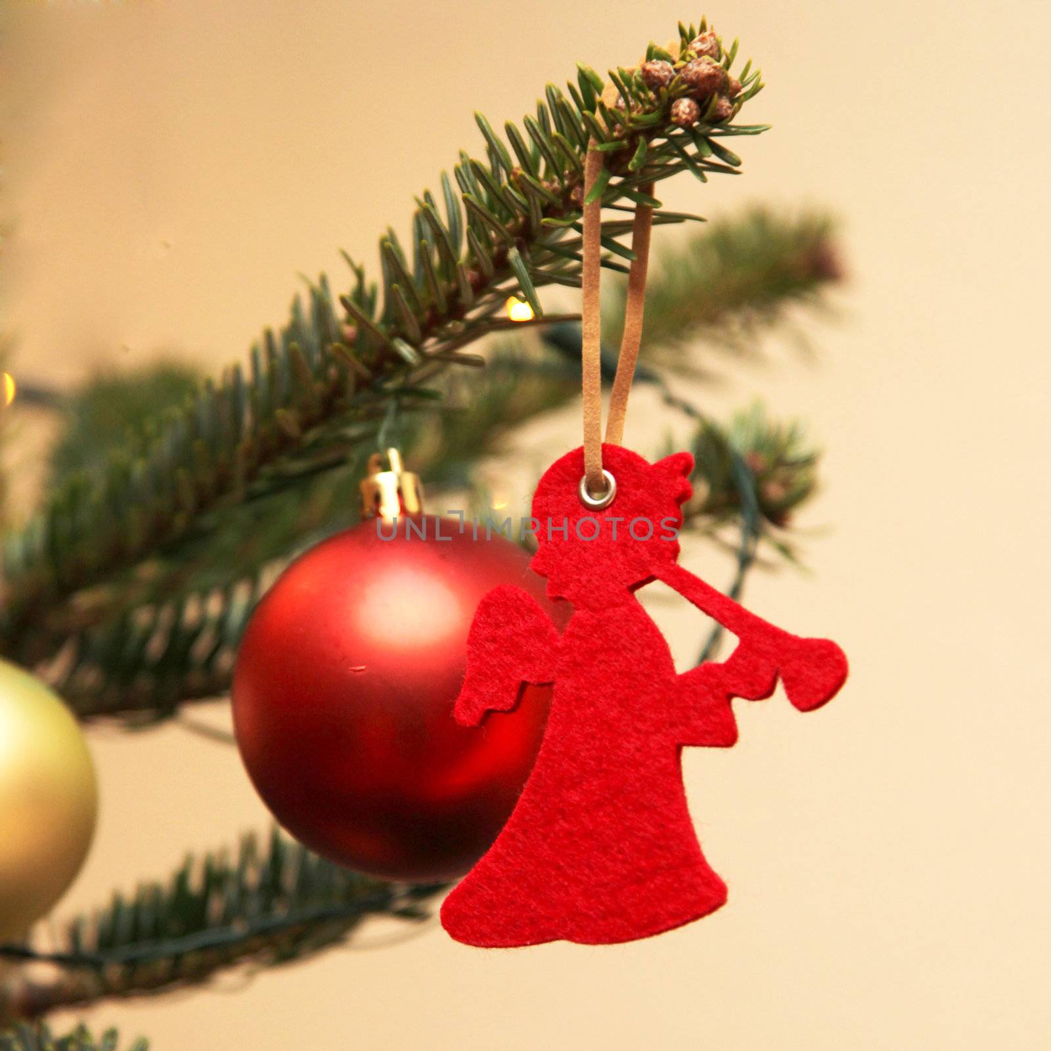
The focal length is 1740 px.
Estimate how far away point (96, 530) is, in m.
0.372
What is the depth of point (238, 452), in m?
0.348
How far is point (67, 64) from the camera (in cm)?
37.1
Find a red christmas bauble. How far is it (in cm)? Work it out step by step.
Position in the image: (383, 699)
Edges: (381, 523), (387, 875)
Apparent size = sqrt((387 - 381)^2 + (875 - 523)^2) = 352 px
Physical size ≈ 6.0 cm
Depth = focal length * physical size / apparent size = 1740 * 6.0 / 352 = 29.7 cm
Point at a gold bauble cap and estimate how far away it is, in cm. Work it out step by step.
Position in the image: (390, 489)
Edges: (378, 453), (399, 517)
Apparent size = sqrt((399 - 378)^2 + (517 - 453)^2) = 67 px
Physical size ≈ 1.2 cm
Depth = focal length * physical size / apparent size = 1740 * 1.2 / 67 = 31.2 cm
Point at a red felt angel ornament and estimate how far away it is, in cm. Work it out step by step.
Position in the image: (612, 686)
Edges: (593, 939), (644, 207)
Apparent size = sqrt((644 - 593)^2 + (939 - 207)^2) = 734 px
Physical size ≈ 11.8 cm
Depth = focal length * physical size / apparent size = 1740 * 11.8 / 734 = 28.0 cm
